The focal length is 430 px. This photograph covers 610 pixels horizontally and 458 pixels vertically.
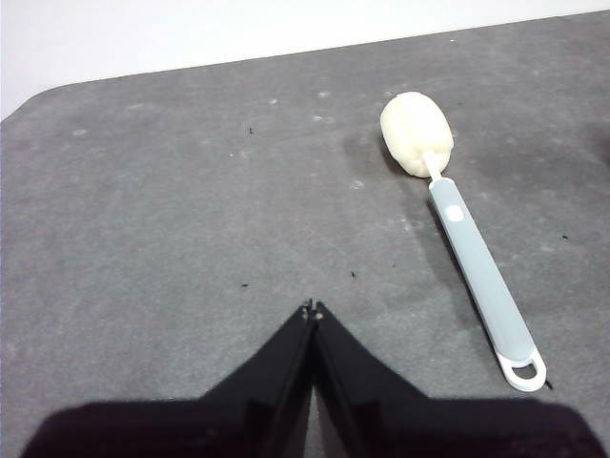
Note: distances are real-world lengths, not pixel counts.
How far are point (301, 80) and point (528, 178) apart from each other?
350 millimetres

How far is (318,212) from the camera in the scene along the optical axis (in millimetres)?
344

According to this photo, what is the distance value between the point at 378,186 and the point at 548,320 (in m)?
0.17

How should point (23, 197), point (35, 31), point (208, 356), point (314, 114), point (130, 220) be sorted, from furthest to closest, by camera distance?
point (35, 31), point (314, 114), point (23, 197), point (130, 220), point (208, 356)

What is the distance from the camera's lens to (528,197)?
0.33m

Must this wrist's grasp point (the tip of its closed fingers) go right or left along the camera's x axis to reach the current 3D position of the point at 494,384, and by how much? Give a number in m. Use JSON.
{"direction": "right", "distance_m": 0.090}

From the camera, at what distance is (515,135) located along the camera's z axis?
409mm

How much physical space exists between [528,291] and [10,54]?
75.7cm

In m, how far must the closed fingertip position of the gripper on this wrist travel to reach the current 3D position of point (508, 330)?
0.14

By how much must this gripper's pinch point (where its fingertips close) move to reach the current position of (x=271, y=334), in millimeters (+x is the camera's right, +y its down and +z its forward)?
(-24, 34, 120)

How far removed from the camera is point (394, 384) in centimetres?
8.4

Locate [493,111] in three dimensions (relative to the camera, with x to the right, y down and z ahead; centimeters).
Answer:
(18.9, -12.4, 45.5)

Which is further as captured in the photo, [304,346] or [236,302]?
[236,302]

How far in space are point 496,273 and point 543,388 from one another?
6.5 centimetres

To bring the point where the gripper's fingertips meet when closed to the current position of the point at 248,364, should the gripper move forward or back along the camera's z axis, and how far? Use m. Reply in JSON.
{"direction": "back", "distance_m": 0.041}

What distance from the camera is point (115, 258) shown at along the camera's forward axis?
325mm

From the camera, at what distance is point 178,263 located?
0.31 metres

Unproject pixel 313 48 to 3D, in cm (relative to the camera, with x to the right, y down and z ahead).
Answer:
(0.1, -29.0, 69.2)

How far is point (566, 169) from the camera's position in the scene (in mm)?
356

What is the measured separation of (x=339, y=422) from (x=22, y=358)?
0.25 m

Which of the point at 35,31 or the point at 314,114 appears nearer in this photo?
the point at 314,114

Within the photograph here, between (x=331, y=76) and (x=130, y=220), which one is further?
(x=331, y=76)

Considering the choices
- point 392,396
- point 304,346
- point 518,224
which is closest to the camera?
point 392,396

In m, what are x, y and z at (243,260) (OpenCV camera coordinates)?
(-0.049, 0.022, 0.307)

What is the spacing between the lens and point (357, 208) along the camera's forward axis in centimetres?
34.3

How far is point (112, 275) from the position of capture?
310 millimetres

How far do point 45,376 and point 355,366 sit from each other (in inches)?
9.06
